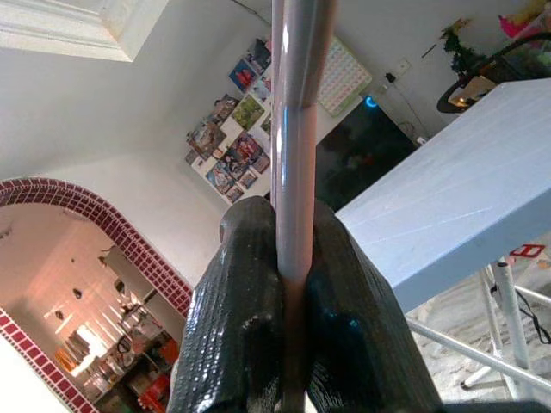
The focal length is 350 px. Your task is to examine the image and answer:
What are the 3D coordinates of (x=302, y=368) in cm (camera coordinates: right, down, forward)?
(0.5, 3.2, 6.6)

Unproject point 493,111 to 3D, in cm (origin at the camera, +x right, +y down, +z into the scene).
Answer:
(51.6, -21.5, 82.1)

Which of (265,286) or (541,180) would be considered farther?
(541,180)

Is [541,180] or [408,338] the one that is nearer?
[408,338]

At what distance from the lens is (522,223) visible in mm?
417

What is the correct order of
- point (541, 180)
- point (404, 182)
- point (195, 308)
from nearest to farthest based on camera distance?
1. point (195, 308)
2. point (541, 180)
3. point (404, 182)

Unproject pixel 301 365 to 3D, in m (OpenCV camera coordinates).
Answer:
(0.005, 0.031, 0.066)

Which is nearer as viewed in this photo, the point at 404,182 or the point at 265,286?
the point at 265,286

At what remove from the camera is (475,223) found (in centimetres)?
44.4

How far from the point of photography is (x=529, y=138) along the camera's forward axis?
531mm

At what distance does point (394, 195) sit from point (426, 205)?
0.222 metres

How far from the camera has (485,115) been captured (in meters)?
0.850

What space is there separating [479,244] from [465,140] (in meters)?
0.447

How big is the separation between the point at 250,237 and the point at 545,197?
46.0 cm

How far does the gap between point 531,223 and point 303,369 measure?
45.9 cm

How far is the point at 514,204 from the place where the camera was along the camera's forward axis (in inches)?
16.41

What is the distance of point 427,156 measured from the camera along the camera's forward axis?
94.5 centimetres

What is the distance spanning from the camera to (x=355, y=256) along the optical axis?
6.5cm

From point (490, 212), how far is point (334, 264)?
1.498 ft

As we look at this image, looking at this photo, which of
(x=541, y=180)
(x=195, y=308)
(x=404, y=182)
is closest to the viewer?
(x=195, y=308)

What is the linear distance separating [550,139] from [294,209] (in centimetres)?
56.3

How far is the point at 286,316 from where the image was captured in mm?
65

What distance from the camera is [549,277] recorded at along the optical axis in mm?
1318
